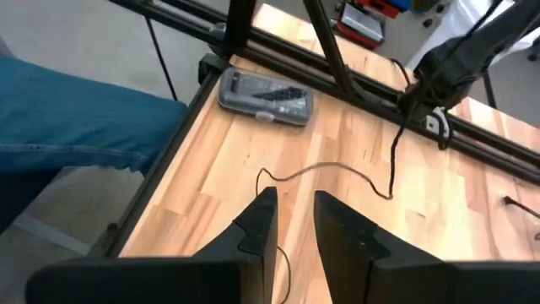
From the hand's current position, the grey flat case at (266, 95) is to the left.
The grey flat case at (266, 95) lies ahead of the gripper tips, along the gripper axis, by 13.8 in.
